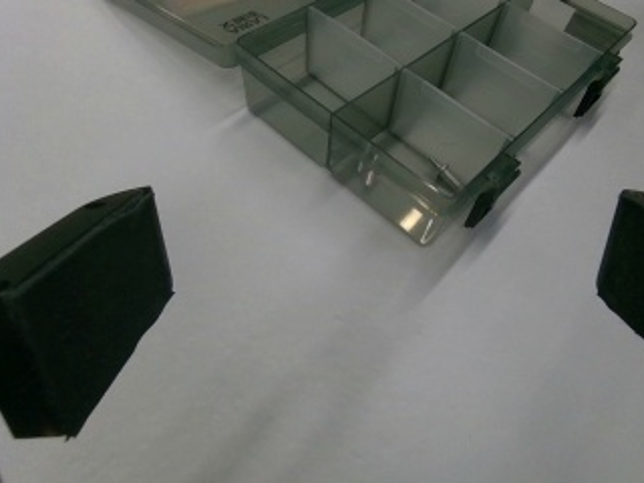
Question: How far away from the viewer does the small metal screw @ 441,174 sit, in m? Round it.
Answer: 0.22 metres, roughly.

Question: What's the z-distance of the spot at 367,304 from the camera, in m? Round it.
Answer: Somewhere near 0.19 metres.

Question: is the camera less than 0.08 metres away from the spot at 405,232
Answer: no

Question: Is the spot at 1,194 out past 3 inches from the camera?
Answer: yes

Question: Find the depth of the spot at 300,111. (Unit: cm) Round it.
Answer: Approximately 20 centimetres.

